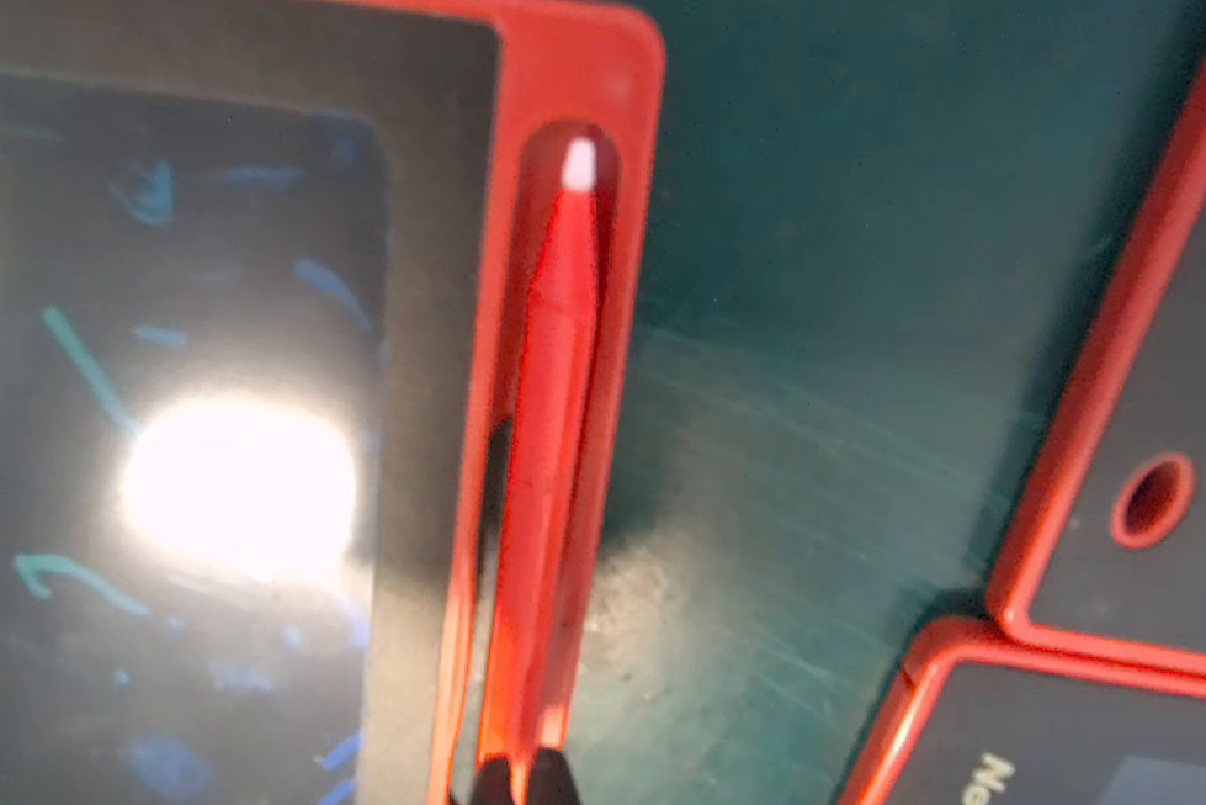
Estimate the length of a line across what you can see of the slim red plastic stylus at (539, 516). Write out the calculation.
Actual size ≈ 6.6 cm
Opposite edges: (511, 768), (582, 137)
Size in pixels = √((582 - 511)² + (768 - 137)²) = 635 px
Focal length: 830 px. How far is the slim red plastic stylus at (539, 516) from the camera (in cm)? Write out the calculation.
Depth = focal length · actual size / size in pixels = 830 · 6.6 / 635 = 8.6 cm
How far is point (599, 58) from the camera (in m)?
0.079
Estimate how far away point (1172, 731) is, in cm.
10.8
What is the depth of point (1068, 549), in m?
0.097
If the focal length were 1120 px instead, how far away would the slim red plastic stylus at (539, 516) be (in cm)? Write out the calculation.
Depth = focal length · actual size / size in pixels = 1120 · 6.6 / 635 = 11.6 cm
